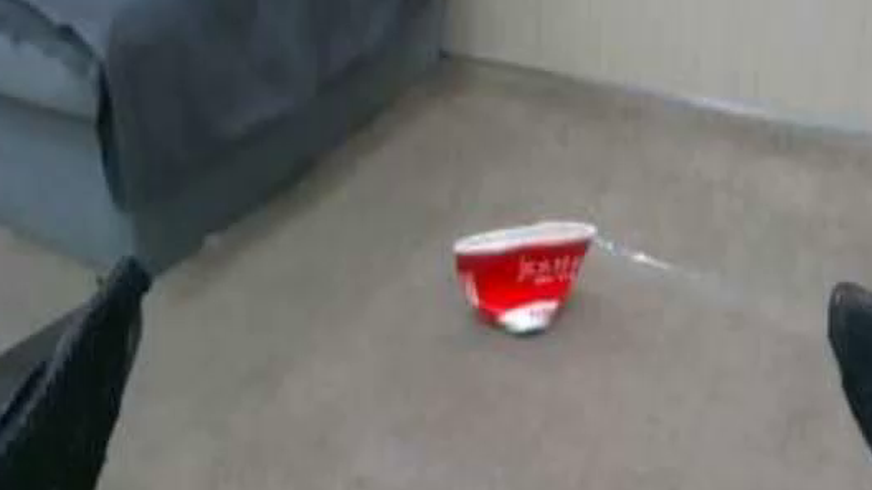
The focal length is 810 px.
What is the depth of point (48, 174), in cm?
101.5
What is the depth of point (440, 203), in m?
1.124
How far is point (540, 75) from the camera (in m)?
1.445
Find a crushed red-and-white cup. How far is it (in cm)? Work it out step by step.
Pixel: (517, 269)
Opposite edges: (465, 291), (579, 269)
Apparent size = sqrt((579 - 465)^2 + (291 - 269)^2) = 116 px
True size: about 12.9 cm
Depth = focal length * true size / apparent size = 810 * 12.9 / 116 = 90.1 cm
